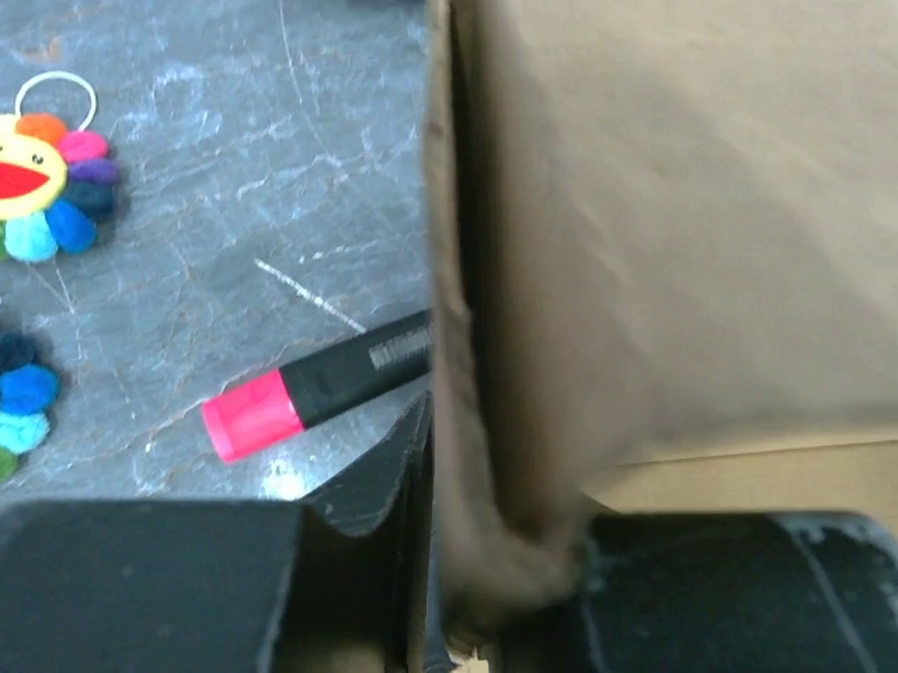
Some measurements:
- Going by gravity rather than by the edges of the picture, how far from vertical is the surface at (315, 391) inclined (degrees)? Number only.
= 86
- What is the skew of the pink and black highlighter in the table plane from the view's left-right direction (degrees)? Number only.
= 26
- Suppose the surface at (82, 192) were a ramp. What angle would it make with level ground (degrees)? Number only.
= 16
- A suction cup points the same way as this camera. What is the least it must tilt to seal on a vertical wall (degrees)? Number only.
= 78
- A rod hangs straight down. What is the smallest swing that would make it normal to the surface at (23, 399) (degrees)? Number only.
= 17
